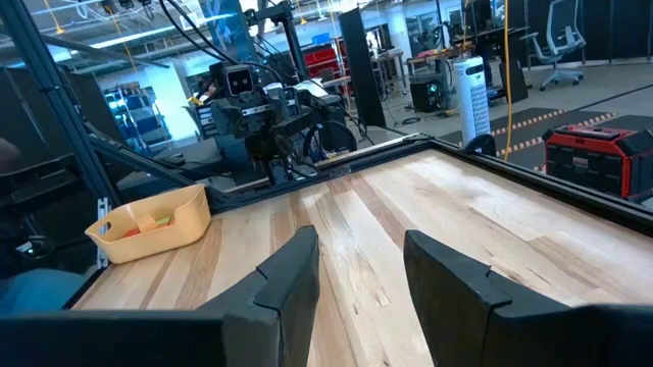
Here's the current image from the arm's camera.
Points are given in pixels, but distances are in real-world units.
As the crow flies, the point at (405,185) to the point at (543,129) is 3.188 meters.
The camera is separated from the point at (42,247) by 0.762 meters.
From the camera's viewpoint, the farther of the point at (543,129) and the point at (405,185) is the point at (543,129).
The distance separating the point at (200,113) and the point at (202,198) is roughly 0.193 meters.
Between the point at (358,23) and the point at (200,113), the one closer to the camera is the point at (200,113).
